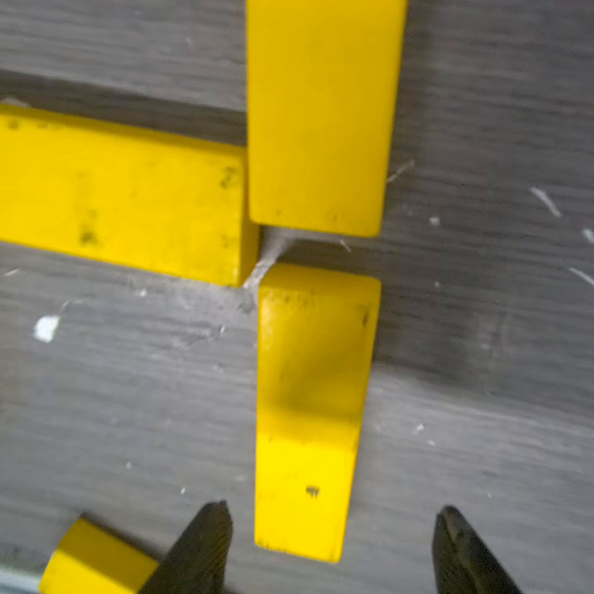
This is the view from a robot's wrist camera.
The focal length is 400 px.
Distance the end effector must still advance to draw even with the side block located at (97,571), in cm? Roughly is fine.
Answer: Close to 3 centimeters.
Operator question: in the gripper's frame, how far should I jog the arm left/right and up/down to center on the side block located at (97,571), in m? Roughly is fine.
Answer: Move 0.10 meters left and 0.07 meters down.
